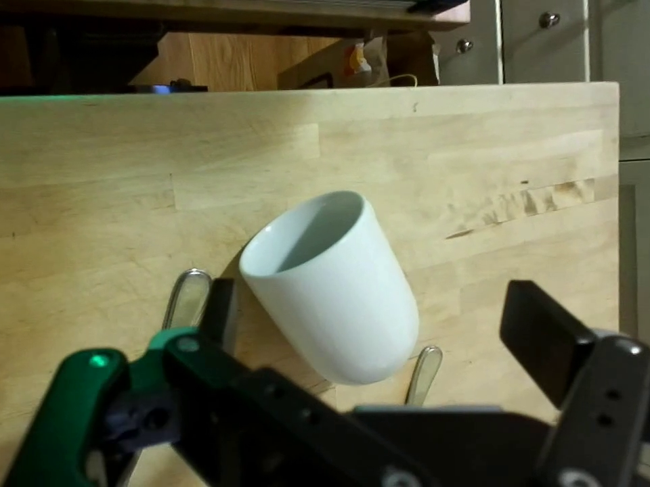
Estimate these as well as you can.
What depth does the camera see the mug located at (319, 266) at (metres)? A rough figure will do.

About 0.25m.

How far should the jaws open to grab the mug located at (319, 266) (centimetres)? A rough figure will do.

About 8cm.

